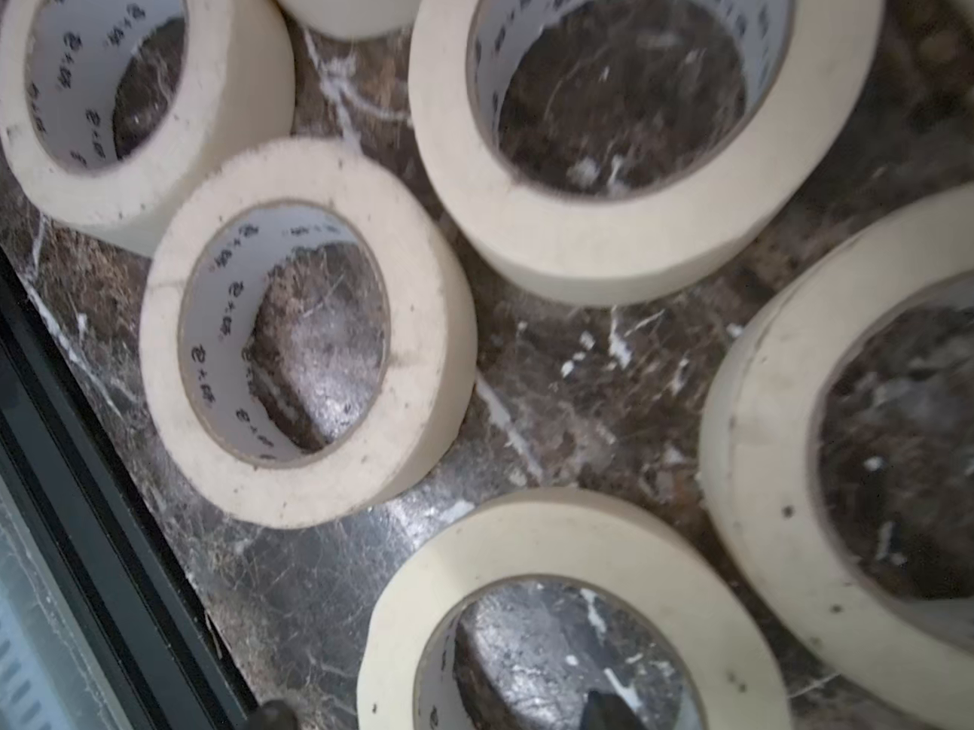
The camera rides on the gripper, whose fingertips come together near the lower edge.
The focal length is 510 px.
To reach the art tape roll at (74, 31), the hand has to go left.
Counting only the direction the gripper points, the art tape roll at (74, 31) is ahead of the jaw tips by 18.7 cm.
